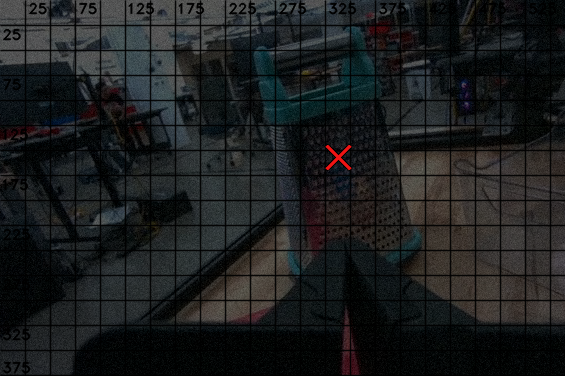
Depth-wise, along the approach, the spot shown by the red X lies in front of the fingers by 22.1 cm.
